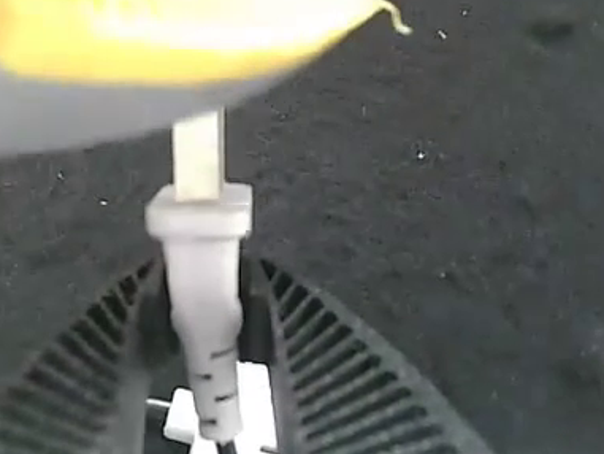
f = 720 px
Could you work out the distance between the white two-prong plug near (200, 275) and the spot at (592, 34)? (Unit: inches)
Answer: 9.4 inches.
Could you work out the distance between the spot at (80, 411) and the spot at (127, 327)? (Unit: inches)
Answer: 0.6 inches.
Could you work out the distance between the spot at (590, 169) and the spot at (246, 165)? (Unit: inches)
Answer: 4.8 inches.
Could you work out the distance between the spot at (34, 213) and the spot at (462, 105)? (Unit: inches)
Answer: 5.9 inches.
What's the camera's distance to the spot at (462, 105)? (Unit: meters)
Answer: 0.257 meters.
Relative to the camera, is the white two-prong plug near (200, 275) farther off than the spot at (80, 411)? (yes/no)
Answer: Yes.
